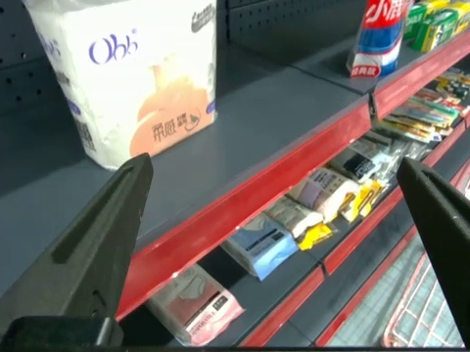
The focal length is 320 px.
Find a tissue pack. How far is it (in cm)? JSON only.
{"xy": [130, 48], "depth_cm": 27.2}
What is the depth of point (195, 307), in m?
0.634
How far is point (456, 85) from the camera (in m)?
1.302
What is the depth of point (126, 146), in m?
0.325
